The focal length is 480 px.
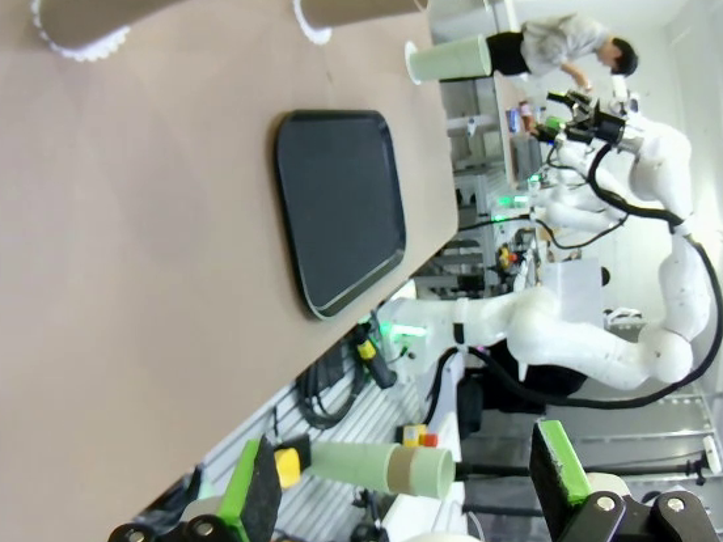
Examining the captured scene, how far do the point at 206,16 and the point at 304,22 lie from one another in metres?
0.20

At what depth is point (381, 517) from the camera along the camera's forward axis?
98.8 centimetres

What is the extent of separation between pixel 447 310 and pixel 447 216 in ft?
0.74

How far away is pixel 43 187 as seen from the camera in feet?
0.93

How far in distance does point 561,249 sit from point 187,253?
2.61 metres

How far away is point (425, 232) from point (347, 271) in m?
0.35

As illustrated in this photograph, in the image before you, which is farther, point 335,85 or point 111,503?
point 335,85

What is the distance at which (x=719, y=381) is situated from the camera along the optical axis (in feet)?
11.51

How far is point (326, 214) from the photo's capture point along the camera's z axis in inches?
24.84

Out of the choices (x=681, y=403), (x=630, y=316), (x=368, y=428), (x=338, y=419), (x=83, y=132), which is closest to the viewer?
(x=83, y=132)

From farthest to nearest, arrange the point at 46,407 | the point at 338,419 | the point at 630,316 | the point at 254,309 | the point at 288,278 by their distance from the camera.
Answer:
the point at 630,316 > the point at 338,419 > the point at 288,278 > the point at 254,309 > the point at 46,407

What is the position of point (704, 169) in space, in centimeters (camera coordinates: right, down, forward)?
(338.1, -101.2, 380.2)

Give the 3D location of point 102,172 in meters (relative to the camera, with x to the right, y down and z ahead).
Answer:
(-0.202, -0.077, 0.330)

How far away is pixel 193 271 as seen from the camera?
16.42 inches

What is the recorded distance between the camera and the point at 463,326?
1076mm

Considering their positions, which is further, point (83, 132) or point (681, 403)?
point (681, 403)

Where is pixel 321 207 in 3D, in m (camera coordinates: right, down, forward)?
(-0.052, -0.083, 0.618)

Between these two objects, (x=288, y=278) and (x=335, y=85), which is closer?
(x=288, y=278)

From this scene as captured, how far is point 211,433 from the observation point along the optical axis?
423 mm

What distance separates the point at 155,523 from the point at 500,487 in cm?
345.0

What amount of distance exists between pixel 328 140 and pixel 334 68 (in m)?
0.12

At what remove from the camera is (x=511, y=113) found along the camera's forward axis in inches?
90.68

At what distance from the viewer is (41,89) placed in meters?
0.27
